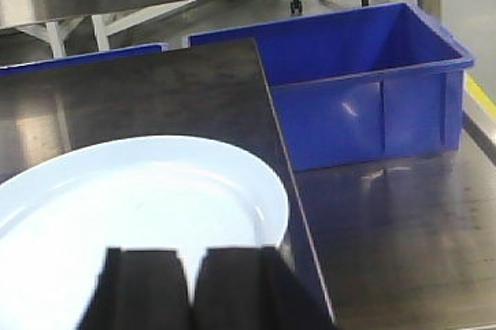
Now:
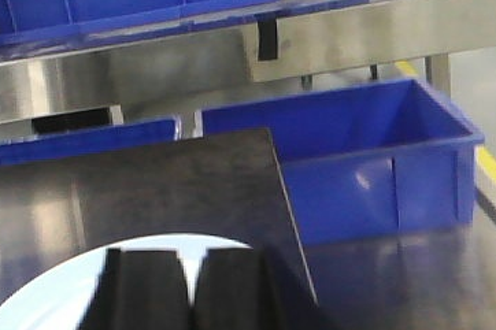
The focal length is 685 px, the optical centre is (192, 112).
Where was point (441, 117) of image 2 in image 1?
[431, 40]
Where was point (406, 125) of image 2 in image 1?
[395, 49]
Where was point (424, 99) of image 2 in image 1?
[414, 22]
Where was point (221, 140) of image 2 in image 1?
[206, 51]
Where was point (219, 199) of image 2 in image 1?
[203, 105]
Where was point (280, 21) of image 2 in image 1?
out of view
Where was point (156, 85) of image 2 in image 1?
out of view
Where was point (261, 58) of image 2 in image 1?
out of view
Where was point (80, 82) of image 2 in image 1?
out of view
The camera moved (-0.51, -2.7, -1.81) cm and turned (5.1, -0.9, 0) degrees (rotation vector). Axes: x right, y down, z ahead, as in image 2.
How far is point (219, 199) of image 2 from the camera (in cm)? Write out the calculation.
In image 1: (203, 105)
Lens distortion: small
Without the rotation = (203, 105) rotated by (-5.1, 0.9, 0) degrees = (214, 166)
Shift in y = 166 − 199 = -33 px
Pixels from centre = 166 − 112 = 54 px
Depth = (focal length × move down − pixels from centre × move ahead) / shift = (685 × (-2.7) − 54 × (-1.81)) / (-33) = (-1849.5 − (-97.74)) / (-33) = -1751.76 / (-33) = 53.1 cm
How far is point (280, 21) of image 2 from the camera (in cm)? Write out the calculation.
In image 1: out of view, so can't triangulate
Depth by eye ≈ 61.7 cm
